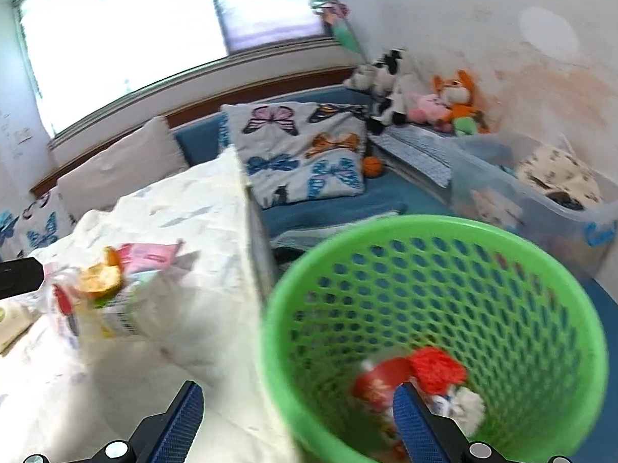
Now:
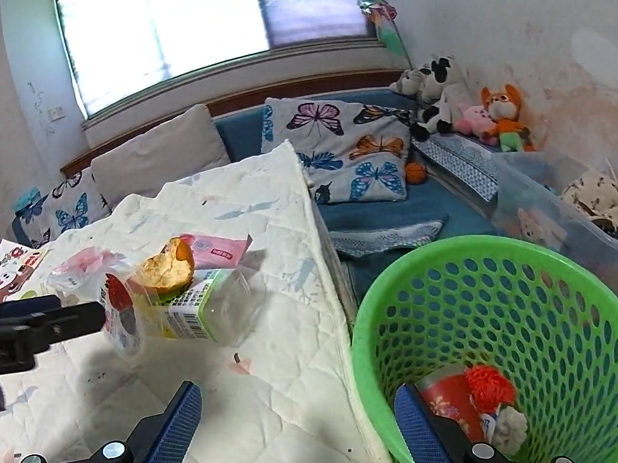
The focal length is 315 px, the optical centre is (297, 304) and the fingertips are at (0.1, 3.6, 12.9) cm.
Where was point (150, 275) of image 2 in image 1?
[90, 282]
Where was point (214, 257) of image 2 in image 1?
[148, 261]
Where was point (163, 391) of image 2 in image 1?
[105, 386]
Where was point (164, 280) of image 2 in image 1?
[100, 285]
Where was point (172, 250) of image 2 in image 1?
[105, 258]
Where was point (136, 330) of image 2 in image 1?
[80, 332]
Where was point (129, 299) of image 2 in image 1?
[71, 304]
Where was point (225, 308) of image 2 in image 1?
[151, 306]
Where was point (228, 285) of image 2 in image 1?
[153, 285]
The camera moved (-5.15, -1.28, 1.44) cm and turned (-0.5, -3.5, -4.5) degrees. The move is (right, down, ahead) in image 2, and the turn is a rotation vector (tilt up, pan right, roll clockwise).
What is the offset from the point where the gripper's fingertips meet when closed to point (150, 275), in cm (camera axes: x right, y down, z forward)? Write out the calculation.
In image 1: (90, 282)
Lens distortion: too large to triangulate
Depth by eye ≈ 23.4 cm
Right of the camera ≈ -12.0 cm
Down from the camera ≈ -2.4 cm
From the fingertips = (right, down, depth) - fingertips = (-12.0, -2.4, 23.4) - (0.1, 3.6, 12.9) = (-12.1, -6.0, 10.5) cm
Is that point where the fingertips would close? no
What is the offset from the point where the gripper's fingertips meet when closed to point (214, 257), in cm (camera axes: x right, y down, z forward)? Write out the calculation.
In image 1: (148, 261)
Lens distortion: too large to triangulate
Depth by eye ≈ 29.4 cm
Right of the camera ≈ -8.1 cm
Down from the camera ≈ -4.6 cm
From the fingertips = (right, down, depth) - fingertips = (-8.1, -4.6, 29.4) - (0.1, 3.6, 12.9) = (-8.2, -8.2, 16.5) cm
Is that point where the fingertips would close? no
